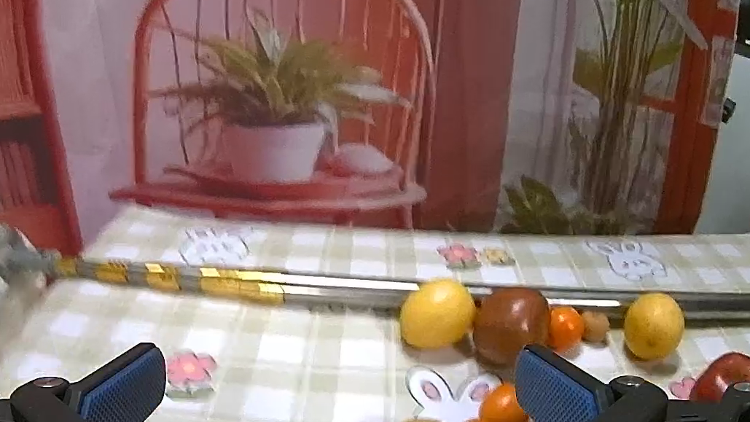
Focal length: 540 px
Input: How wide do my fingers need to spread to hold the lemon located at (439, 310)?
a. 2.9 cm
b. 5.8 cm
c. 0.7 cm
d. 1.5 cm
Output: b
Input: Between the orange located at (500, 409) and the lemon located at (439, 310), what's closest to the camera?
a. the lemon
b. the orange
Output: b
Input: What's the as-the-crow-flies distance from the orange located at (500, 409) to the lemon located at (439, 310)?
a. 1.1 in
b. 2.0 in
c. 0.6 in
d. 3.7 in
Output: d
